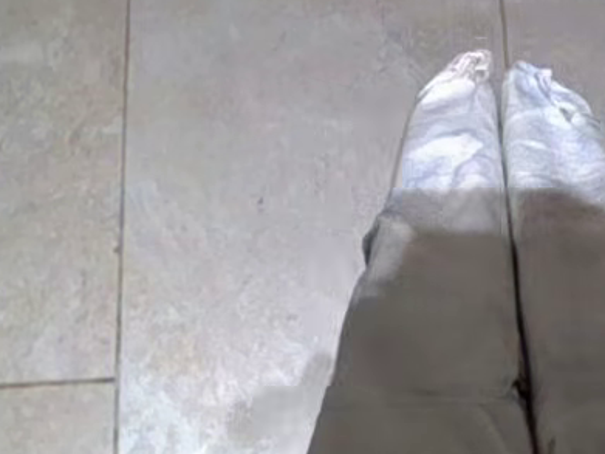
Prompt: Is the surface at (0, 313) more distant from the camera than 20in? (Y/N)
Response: Y

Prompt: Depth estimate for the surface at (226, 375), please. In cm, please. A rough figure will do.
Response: Its depth is about 85cm.

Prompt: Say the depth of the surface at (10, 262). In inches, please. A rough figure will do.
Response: The camera is 35in from the surface at (10, 262).

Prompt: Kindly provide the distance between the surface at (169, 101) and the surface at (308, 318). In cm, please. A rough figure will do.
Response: The distance is about 23cm.

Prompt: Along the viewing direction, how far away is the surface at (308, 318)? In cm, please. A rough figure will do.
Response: Its depth is about 85cm.

